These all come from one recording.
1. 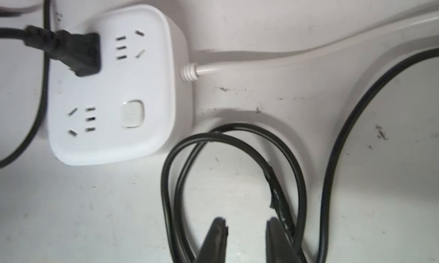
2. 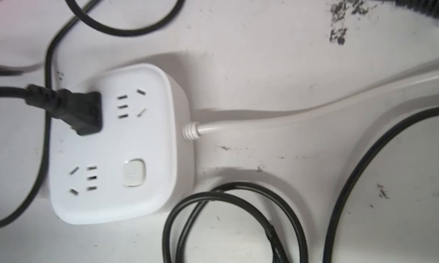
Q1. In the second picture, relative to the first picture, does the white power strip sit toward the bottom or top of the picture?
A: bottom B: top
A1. A: bottom

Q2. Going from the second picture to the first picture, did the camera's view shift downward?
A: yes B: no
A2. A: yes

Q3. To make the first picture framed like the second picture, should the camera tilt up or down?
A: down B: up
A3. B: up

